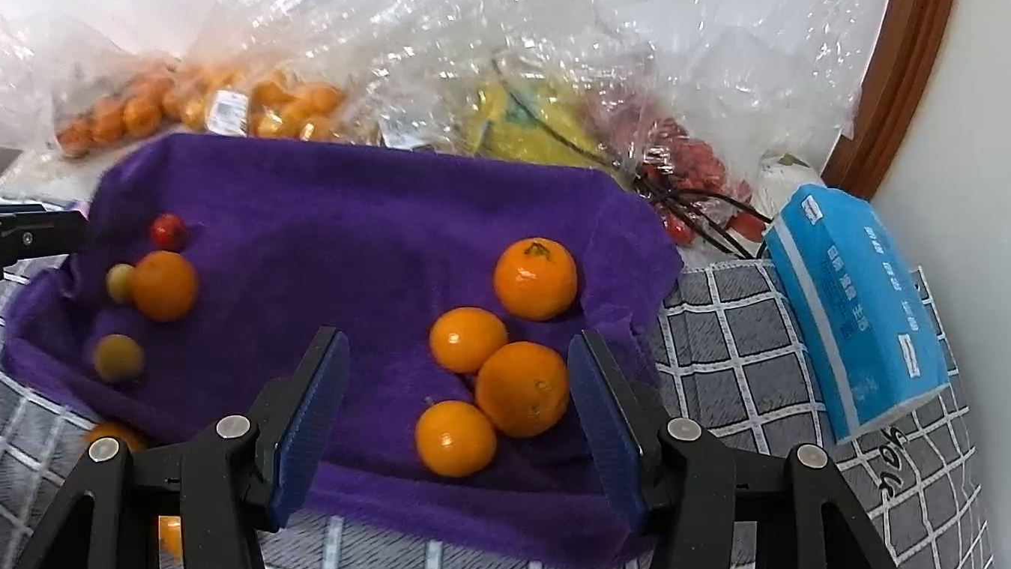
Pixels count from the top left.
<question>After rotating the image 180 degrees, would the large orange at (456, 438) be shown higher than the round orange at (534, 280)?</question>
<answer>yes</answer>
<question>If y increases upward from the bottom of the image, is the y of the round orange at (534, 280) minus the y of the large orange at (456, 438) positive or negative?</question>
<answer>positive</answer>
